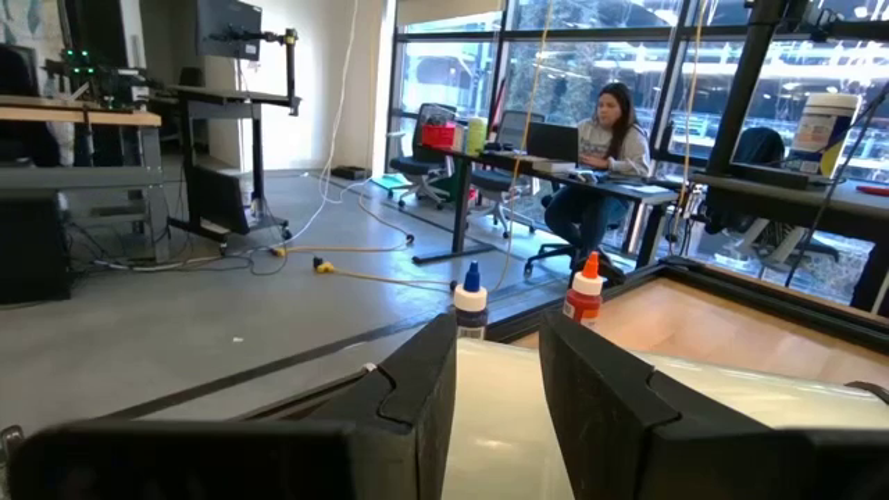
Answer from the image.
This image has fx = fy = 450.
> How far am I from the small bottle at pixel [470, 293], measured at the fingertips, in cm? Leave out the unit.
27.2
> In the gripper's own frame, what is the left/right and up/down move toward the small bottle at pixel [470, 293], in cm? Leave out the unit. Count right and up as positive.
[0.7, -10.5]
